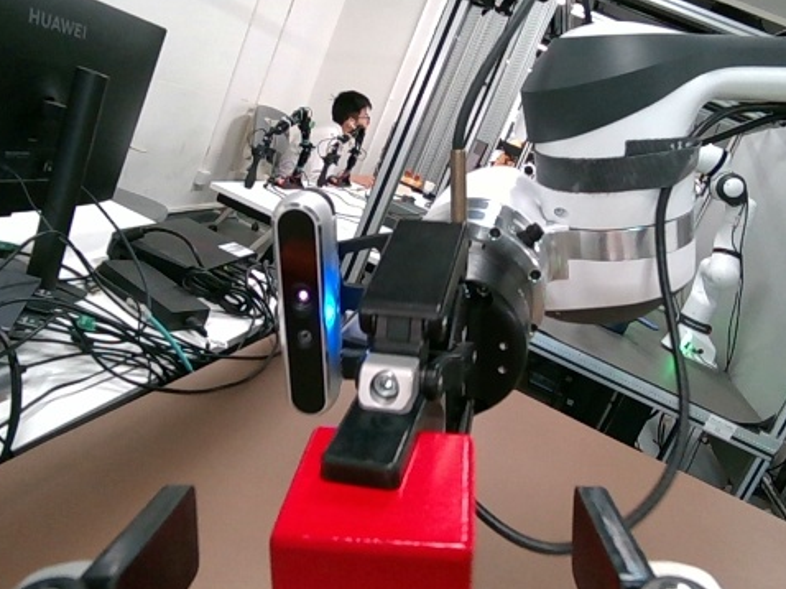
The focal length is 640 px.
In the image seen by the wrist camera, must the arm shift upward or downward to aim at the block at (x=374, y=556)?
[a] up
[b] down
[b]
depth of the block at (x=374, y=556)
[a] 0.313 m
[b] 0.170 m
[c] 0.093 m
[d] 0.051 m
[b]
